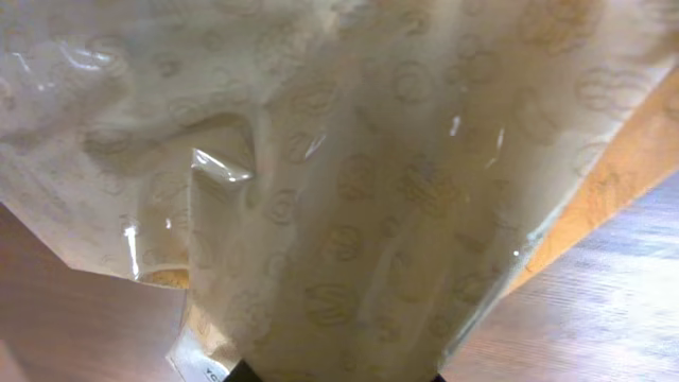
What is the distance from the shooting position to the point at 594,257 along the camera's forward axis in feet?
0.500

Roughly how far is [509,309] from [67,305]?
32.3 centimetres

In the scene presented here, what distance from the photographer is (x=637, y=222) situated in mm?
141

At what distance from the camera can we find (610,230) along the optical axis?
0.145 metres

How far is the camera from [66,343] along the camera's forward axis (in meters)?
0.302

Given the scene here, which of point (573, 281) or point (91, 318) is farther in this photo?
point (91, 318)

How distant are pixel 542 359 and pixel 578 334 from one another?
2.4 centimetres

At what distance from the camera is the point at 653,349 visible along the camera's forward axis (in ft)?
0.544

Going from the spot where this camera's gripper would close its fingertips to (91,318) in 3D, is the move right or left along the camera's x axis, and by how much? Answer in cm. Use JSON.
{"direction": "left", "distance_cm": 19.9}

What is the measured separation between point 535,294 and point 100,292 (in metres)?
0.290

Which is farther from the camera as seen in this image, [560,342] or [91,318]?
[91,318]

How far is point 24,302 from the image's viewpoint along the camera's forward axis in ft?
0.946

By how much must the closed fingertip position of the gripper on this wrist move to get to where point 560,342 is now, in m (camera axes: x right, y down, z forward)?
(0.115, 0.044, 0.081)

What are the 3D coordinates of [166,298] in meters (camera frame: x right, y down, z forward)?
(-0.121, 0.074, 0.239)

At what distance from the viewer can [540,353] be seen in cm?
18.3

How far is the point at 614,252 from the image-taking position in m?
0.149

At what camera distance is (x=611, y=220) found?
5.65 inches

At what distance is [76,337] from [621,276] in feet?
1.281

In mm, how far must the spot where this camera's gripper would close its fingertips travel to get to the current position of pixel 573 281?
128

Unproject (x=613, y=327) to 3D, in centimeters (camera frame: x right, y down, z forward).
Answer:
(13.3, 6.6, 16.6)

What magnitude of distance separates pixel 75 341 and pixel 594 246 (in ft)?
1.268

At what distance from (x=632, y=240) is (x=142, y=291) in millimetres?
286

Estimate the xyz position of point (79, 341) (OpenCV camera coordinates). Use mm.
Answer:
(-226, 129, 295)
